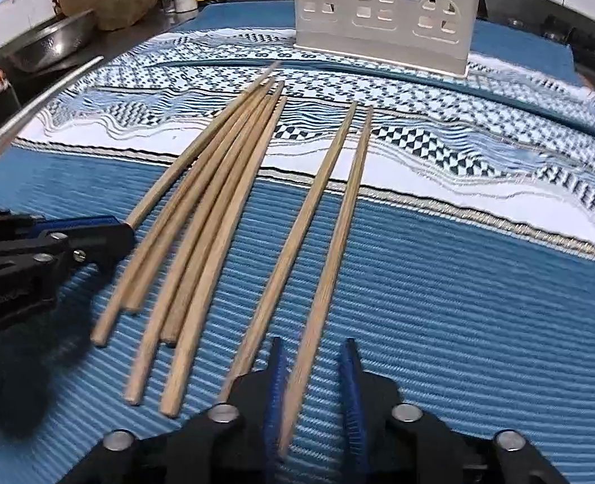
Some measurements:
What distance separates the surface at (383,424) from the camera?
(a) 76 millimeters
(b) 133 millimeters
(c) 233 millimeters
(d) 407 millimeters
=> (a) 76 millimeters
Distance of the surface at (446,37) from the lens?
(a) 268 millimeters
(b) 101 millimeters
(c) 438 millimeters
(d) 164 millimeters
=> (a) 268 millimeters
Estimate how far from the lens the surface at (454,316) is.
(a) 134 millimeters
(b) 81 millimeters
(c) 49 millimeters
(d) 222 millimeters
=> (a) 134 millimeters
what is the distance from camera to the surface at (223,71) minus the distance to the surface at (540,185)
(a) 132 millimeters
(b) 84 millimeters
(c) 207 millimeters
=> (a) 132 millimeters
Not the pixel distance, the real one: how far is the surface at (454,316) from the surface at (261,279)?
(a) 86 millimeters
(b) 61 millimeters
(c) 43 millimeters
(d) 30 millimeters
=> (a) 86 millimeters
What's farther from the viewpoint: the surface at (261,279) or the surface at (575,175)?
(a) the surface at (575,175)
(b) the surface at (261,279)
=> (a) the surface at (575,175)
